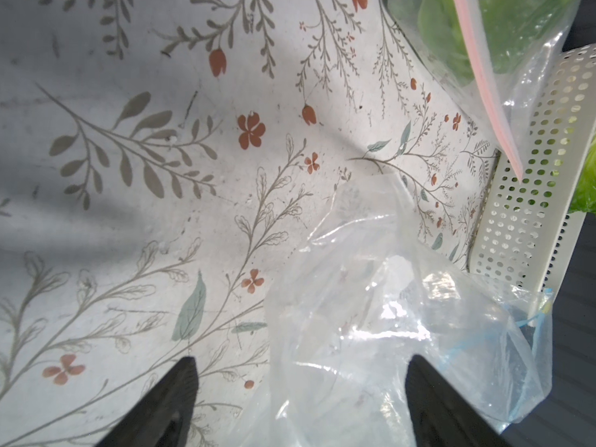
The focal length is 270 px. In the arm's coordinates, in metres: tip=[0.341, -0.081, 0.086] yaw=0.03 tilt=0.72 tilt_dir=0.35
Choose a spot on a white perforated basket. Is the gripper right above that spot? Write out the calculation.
White perforated basket: at (533, 176)
Spot straight below the gripper: (219, 290)
Offset right in the picture: about 0.375 m
Offset up in the picture: about 0.032 m
Picture right, in the arm's axes = (cos(yaw), sin(yaw)) = (cos(0.03), sin(0.03)) = (1.000, 0.030)
Picture up, in the arm's axes = (-sin(yaw), cos(yaw)) = (-0.030, 1.000)
Move = offset right * picture right + offset up * picture up = 0.375 * (1.000, 0.030) + 0.032 * (-0.030, 1.000) = (0.374, 0.043) m
Goal = tip + move = (0.341, -0.081) + (0.374, 0.043) = (0.715, -0.038) m
Distance to move = sqrt(0.374^2 + 0.043^2) = 0.376 m
Lined up (within 0.02 m)? 0.376 >= 0.02, so no
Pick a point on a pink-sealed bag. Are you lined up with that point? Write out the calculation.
Pink-sealed bag: at (498, 25)
Spot straight below the gripper: (219, 290)
Offset right in the picture: about 0.126 m
Offset up in the picture: about 0.124 m
Picture right, in the arm's axes = (cos(yaw), sin(yaw)) = (cos(0.03), sin(0.03)) = (1.000, 0.030)
Picture up, in the arm's axes = (-sin(yaw), cos(yaw)) = (-0.030, 1.000)
Move = offset right * picture right + offset up * picture up = 0.126 * (1.000, 0.030) + 0.124 * (-0.030, 1.000) = (0.122, 0.128) m
Goal = tip + move = (0.341, -0.081) + (0.122, 0.128) = (0.463, 0.047) m
Distance to move = sqrt(0.122^2 + 0.128^2) = 0.177 m
Lined up (within 0.02 m)? 0.177 >= 0.02, so no
